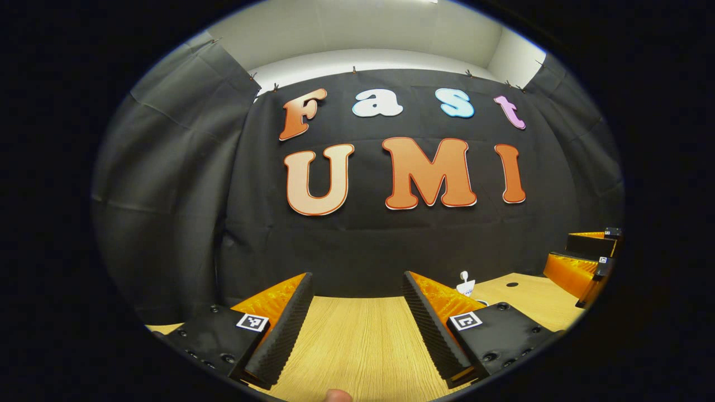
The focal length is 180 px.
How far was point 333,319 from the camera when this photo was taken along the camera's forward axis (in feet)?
1.590

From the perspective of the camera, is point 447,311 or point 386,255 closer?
point 447,311

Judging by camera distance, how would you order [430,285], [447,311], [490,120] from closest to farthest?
[447,311]
[430,285]
[490,120]

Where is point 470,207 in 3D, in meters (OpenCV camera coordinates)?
(0.504, 0.013, 0.670)

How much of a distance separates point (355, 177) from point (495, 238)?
29.42 inches

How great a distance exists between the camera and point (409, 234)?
2.385ft

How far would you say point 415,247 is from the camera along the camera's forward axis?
28.17 inches

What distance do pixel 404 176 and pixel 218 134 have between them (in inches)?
42.41

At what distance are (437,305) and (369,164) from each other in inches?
30.03

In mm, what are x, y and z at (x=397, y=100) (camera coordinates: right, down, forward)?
(232, -656, 810)

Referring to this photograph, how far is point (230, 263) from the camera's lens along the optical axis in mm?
826

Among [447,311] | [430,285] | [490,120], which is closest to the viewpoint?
[447,311]

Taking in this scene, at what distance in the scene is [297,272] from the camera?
775 millimetres

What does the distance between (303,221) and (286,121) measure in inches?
26.23

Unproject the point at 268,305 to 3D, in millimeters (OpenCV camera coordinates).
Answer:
(-50, 66, 80)

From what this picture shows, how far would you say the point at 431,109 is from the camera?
2.544 ft

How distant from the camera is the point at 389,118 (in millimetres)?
803

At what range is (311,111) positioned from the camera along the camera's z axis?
871 mm

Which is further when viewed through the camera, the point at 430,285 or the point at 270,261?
the point at 270,261

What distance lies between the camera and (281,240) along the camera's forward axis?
804 millimetres

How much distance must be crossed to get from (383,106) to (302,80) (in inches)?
26.49

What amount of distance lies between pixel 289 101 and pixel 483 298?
61.00 inches

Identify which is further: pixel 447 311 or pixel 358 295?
pixel 358 295
